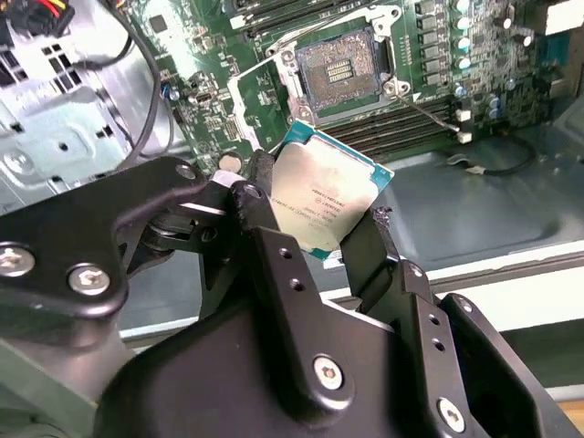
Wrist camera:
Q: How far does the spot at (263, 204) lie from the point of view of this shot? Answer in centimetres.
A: 11
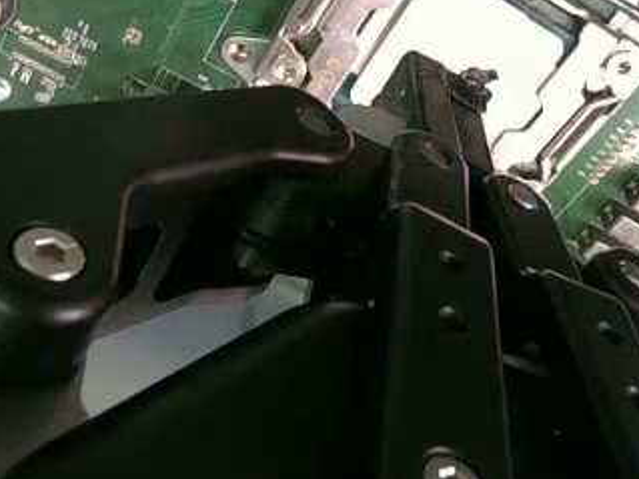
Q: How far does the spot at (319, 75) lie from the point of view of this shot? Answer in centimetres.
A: 20
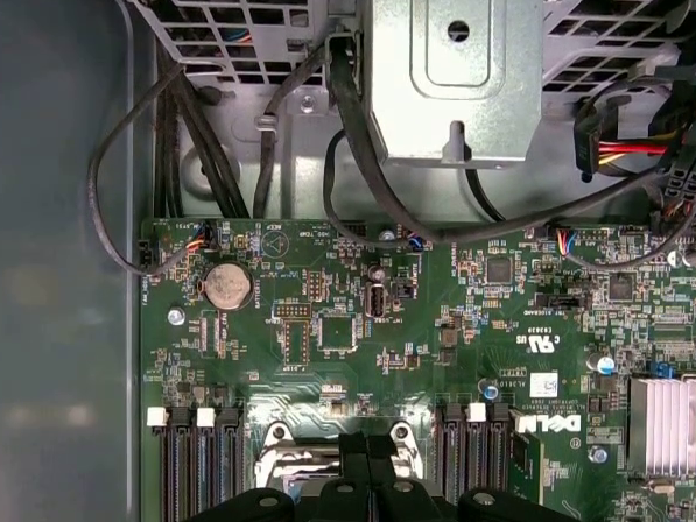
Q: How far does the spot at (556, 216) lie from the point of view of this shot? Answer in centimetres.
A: 20
